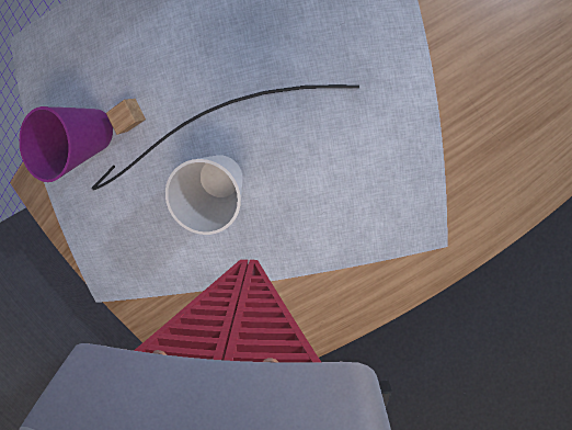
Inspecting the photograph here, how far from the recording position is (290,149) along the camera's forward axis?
0.365 m

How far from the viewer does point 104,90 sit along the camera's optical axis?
0.344 meters

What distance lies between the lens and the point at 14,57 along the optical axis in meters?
0.322

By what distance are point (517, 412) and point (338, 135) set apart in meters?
0.455

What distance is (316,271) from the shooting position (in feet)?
1.380

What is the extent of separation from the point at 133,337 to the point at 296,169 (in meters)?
0.609

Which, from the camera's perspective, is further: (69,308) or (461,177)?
(69,308)

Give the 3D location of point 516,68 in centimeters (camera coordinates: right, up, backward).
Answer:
(29.1, 18.4, -31.0)

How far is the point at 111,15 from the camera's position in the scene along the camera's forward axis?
0.309 m

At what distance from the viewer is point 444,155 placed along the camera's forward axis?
0.358 m

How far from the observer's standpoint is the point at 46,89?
0.341 meters

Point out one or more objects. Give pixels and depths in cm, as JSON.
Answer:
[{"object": "cube", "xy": [125, 115], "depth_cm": 32.6}, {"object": "cup", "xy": [205, 194], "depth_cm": 37.7}]

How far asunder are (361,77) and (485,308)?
46.9cm

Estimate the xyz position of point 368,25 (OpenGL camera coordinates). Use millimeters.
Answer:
(91, 208, -310)

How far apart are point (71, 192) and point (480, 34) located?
577 millimetres

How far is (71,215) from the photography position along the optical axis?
0.408 m
